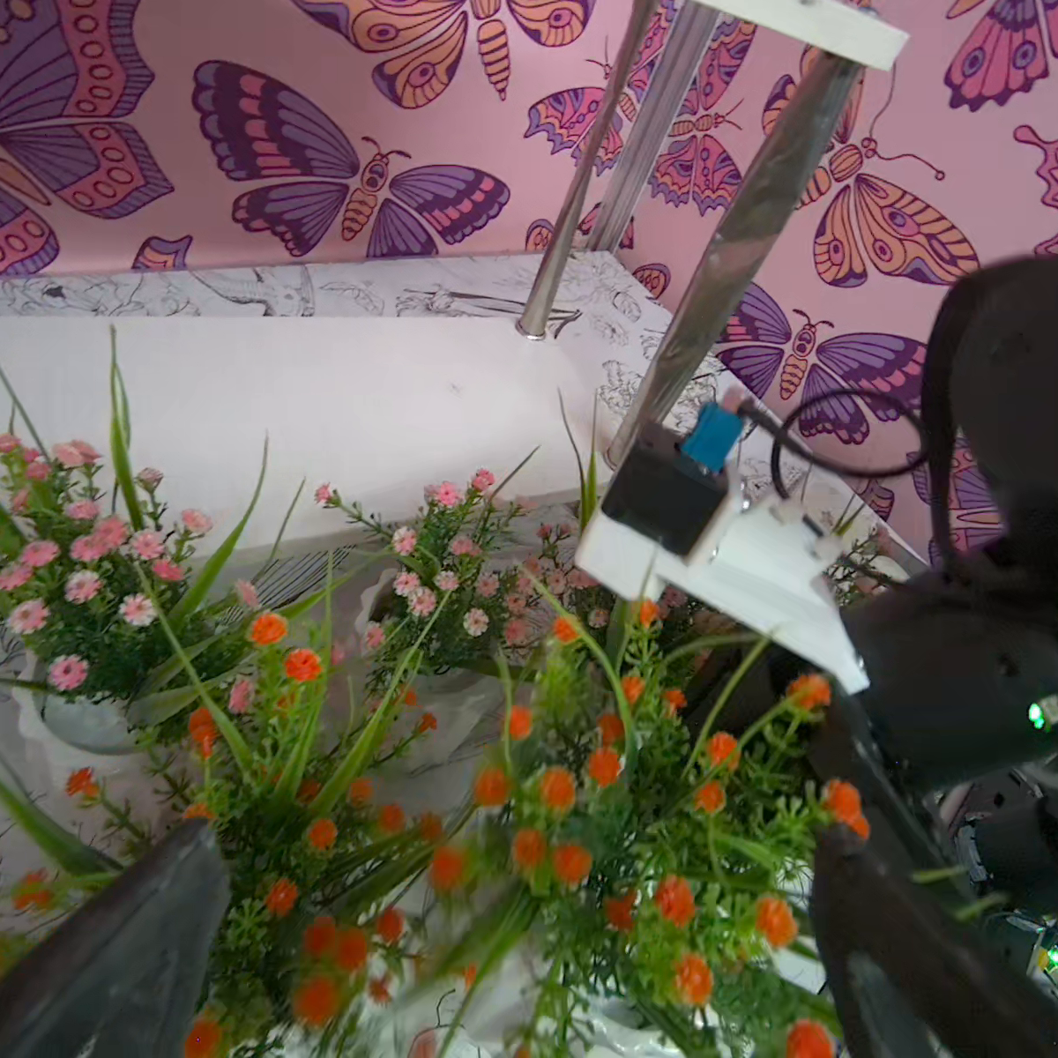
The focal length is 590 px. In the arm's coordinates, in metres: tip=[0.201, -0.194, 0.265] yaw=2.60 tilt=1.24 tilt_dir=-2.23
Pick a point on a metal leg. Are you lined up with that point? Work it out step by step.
Metal leg: pixel (785, 163)
Going straight down, the gripper lands at: (361, 1005)
Offset right in the picture ≈ 0.139 m
Offset up in the picture ≈ 0.320 m
Picture right, in the arm's axes = (cos(yaw), sin(yaw)) = (cos(2.60), sin(2.60)) = (-0.857, 0.516)
Picture up, in the arm's axes = (-sin(yaw), cos(yaw)) = (-0.516, -0.857)
Move = offset right × picture right + offset up × picture up = 0.139 × (-0.857, 0.516) + 0.320 × (-0.516, -0.857) = (-0.284, -0.203) m
Goal = tip + move = (0.201, -0.194) + (-0.284, -0.203) = (-0.083, -0.397) m
Distance to move = √((-0.284)² + (-0.203)²) = 0.349 m
Lined up (within 0.02 m)? 0.349 ≥ 0.02, so no
